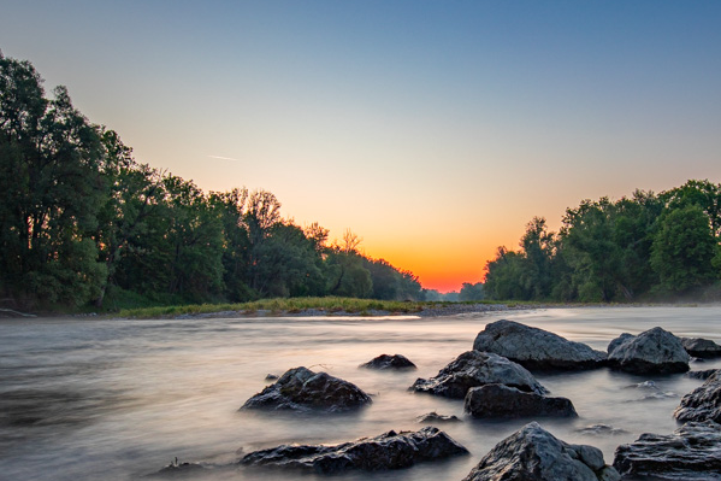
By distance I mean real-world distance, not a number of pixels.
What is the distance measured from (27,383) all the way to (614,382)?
8992 millimetres

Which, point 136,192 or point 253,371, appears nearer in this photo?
point 253,371

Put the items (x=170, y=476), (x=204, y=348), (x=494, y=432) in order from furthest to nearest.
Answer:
1. (x=204, y=348)
2. (x=494, y=432)
3. (x=170, y=476)

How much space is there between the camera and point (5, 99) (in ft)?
167

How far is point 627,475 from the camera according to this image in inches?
160

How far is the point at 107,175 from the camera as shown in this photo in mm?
57305

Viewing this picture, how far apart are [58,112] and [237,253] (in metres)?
30.7

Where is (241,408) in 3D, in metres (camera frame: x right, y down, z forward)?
(-1.35, 1.99, 7.52)

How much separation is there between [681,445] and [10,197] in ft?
169

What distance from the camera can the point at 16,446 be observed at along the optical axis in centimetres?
603

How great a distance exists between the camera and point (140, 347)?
17.7 meters

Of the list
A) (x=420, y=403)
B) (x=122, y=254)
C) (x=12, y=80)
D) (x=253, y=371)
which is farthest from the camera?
(x=122, y=254)

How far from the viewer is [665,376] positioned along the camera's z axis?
8824 millimetres

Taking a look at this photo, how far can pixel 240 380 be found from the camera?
10.3 meters

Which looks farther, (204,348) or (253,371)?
(204,348)

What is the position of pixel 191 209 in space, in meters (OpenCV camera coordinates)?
(-17.34, -2.88, 71.19)

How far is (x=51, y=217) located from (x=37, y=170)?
11.7 feet

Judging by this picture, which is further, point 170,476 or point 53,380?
point 53,380

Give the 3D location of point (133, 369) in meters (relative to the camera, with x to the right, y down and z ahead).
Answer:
(-4.21, 2.51, 12.50)

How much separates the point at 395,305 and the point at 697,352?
32620mm

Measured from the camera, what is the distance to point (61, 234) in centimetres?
4904

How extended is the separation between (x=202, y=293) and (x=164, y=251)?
6311mm

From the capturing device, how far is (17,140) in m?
50.6
